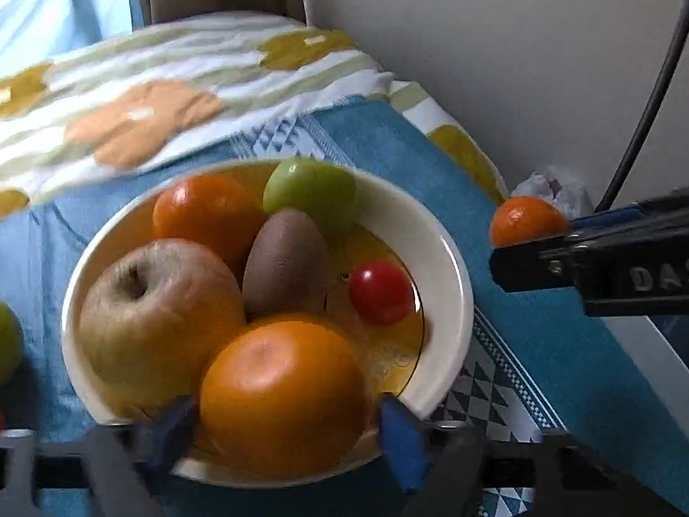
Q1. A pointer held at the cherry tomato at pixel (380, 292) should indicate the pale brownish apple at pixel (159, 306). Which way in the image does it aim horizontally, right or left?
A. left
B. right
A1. A

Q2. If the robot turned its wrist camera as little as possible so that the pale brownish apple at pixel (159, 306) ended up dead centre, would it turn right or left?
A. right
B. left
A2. B

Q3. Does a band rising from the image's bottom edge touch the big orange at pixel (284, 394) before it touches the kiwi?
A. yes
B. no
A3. A

